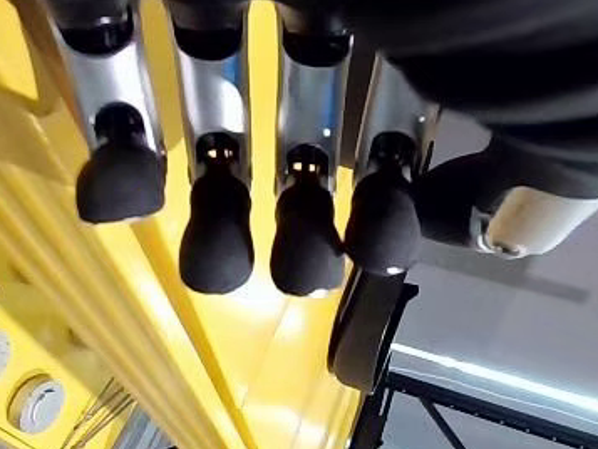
Operator: From this vantage point, how far off is point (x=592, y=185)? I need it in m. Number only.
Robot: 0.077
Operator: Estimate, in the real 3D scene, the distance from point (x=151, y=15) to point (x=592, y=185). I need it in m. Number only.
Robot: 0.096
Operator: Checking: how far is point (x=441, y=170) from my camera right now? I need it in m. Number only.
Robot: 0.102
Operator: What's farther from the viewpoint: point (x=86, y=200) or point (x=151, y=15)?
Robot: point (x=151, y=15)
